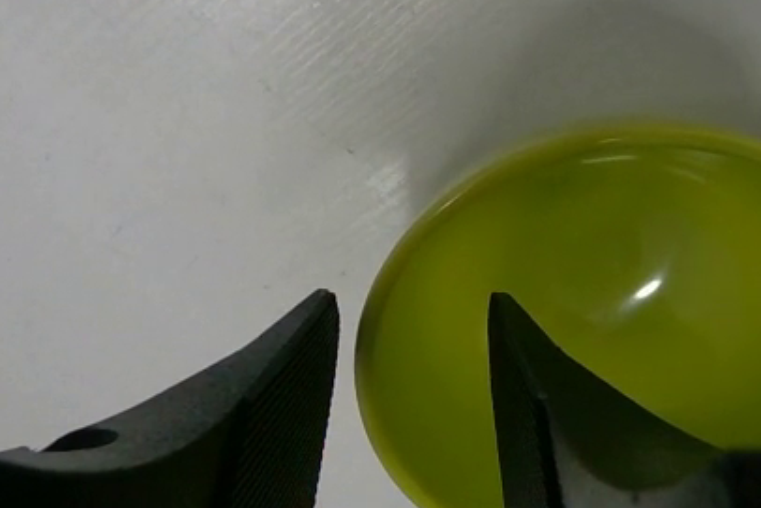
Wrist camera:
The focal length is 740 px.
Operator: How far is it from the fingertips to the lime green bowl at pixel (698,265)?
Robot: 7.6 cm
